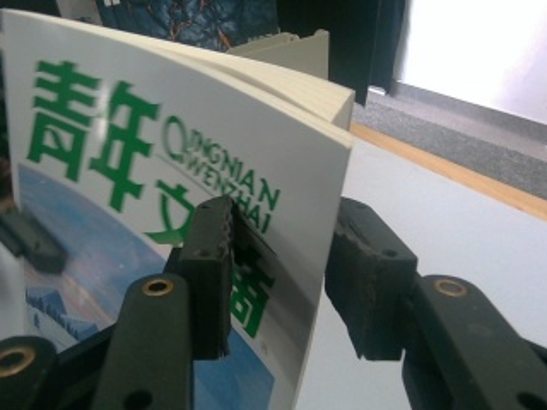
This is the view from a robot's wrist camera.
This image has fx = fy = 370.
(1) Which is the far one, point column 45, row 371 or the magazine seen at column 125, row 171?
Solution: the magazine seen at column 125, row 171
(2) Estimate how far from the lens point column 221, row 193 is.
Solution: 10.3 cm
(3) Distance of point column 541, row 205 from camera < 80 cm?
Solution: yes
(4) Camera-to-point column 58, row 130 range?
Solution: 15.4 cm
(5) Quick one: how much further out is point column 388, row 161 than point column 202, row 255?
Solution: 39.9 cm
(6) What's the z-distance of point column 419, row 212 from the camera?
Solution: 40.0 cm
